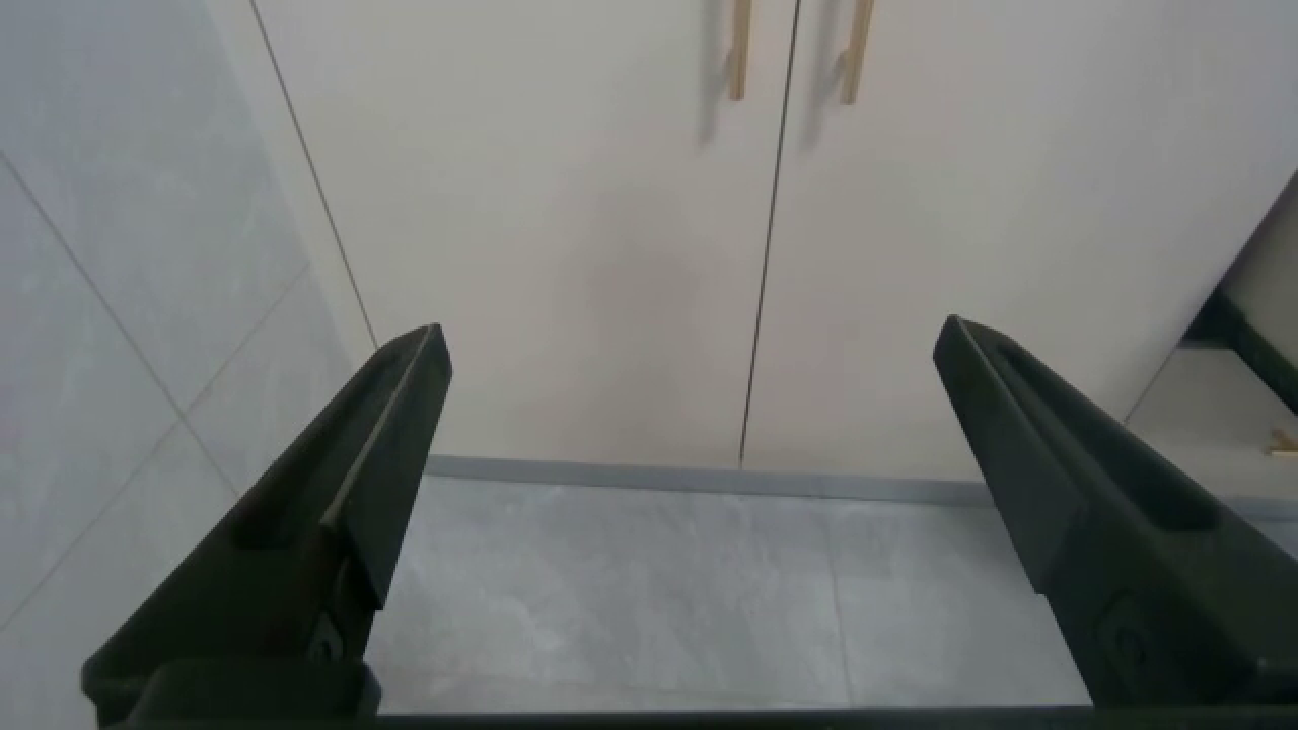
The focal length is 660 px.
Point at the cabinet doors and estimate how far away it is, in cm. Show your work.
Position in the image: (789, 242)
Endpoints: (771, 241), (1246, 241)
Apparent span = 1246 - 771 = 475 px
Physical span ≈ 37.3 cm
Depth = focal length · physical span / apparent span = 660 · 37.3 / 475 = 51.8 cm
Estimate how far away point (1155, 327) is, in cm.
57.8
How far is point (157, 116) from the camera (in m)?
0.43
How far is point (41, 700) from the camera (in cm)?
37.5
